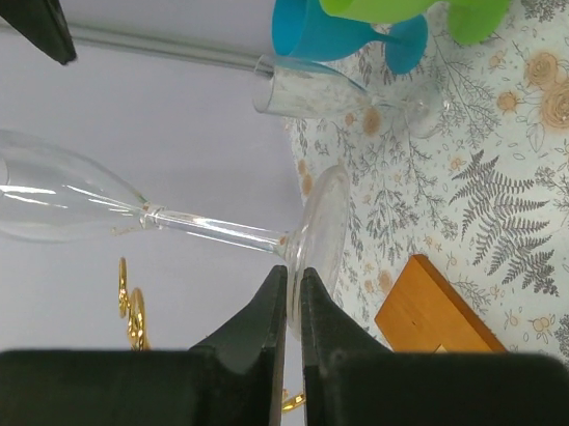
Q: What distance is the spot at pixel (x=172, y=273) from the camera at?
A: 25.1 inches
Q: What distance is the spot at pixel (x=420, y=208) from the camera at?
A: 19.1 inches
Q: What distance is the spot at pixel (x=404, y=168) from the camera at?
A: 20.1 inches
Q: What distance is the spot at pixel (x=333, y=121) from the camera at?
A: 25.8 inches
Q: What distance is the spot at pixel (x=496, y=288) from the camera at?
A: 15.4 inches
Q: What distance is the spot at pixel (x=534, y=257) from the camera at?
A: 14.0 inches
Q: How far does the camera sit from the spot at pixel (x=359, y=213)?
A: 23.4 inches
